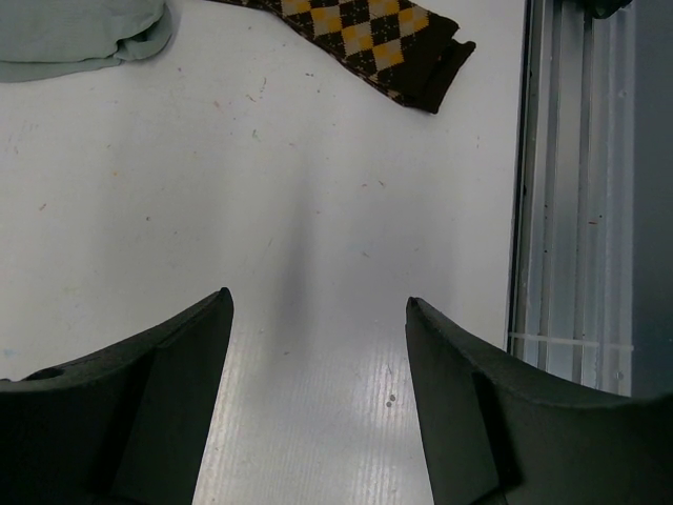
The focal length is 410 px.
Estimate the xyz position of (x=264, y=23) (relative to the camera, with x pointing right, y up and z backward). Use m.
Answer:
(-0.058, 0.191, -0.336)

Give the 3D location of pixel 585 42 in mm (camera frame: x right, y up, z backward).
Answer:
(225, 191, -366)

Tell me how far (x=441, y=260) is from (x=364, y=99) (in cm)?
14.4

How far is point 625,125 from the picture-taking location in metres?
0.355

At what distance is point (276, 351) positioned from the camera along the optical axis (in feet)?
0.974

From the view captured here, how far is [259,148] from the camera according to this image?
31.9 cm

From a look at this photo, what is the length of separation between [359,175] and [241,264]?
4.49 inches

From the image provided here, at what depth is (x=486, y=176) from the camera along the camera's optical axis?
33.5 centimetres

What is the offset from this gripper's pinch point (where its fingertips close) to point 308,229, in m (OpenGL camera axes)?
(-0.014, 0.037, -0.164)

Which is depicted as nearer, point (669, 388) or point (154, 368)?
point (154, 368)

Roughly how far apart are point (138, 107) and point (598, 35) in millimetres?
402

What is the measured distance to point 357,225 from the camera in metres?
0.318

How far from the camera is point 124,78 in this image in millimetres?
317

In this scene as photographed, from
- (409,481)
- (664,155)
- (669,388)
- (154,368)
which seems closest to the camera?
(154,368)

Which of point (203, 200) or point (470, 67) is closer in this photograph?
point (203, 200)

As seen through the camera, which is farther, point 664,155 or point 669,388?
point 664,155

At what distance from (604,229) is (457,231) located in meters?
0.126

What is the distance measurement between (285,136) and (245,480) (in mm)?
253

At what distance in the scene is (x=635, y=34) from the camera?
37.1 centimetres

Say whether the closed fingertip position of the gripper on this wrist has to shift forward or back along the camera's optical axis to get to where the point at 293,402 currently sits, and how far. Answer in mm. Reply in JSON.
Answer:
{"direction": "forward", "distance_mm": 143}

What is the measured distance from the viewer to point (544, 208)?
0.335 m

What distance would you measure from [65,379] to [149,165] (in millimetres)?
270

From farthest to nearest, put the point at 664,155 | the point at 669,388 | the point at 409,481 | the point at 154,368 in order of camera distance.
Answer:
the point at 664,155, the point at 669,388, the point at 409,481, the point at 154,368

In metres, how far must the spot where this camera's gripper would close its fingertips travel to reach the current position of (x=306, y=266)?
0.160

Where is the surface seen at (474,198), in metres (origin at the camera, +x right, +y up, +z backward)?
(0.113, 0.046, -0.331)

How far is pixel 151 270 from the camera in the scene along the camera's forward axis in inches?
11.69

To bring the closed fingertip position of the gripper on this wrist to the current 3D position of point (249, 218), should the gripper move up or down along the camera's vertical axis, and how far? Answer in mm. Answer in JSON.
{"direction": "up", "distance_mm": 45}
